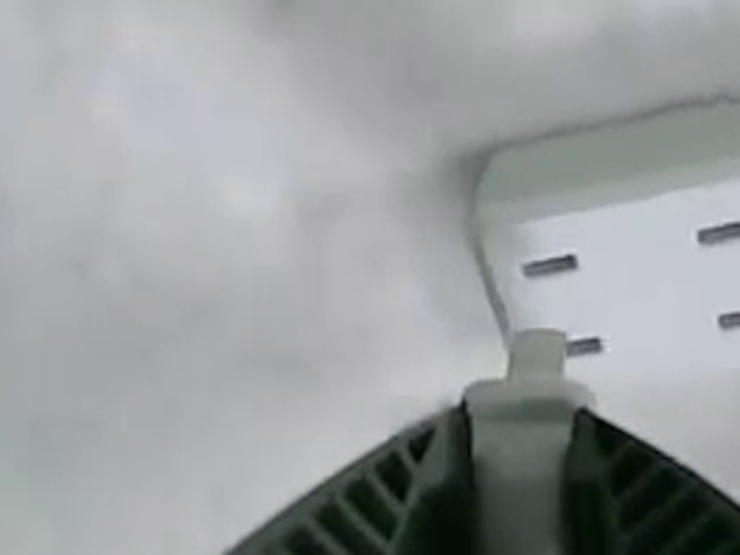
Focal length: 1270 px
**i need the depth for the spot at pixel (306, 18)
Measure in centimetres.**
around 16.2 cm

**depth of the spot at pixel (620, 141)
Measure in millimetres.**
around 163 mm

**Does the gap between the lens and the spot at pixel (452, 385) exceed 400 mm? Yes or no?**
no

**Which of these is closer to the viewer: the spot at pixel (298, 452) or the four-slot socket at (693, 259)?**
the four-slot socket at (693, 259)

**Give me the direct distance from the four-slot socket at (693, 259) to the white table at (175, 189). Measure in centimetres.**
around 7.2 cm

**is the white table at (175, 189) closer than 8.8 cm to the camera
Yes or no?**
no

